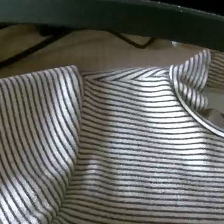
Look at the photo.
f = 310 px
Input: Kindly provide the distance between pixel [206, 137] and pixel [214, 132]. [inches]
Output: ~0.3 in
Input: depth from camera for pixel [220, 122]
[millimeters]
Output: About 223 mm.
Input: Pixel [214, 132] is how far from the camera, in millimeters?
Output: I'd estimate 212 mm.
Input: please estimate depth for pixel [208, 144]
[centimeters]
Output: I'd say 20.7 cm.
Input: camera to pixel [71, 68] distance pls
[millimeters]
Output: It's 225 mm away.
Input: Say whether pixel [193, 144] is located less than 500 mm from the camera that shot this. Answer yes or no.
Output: yes
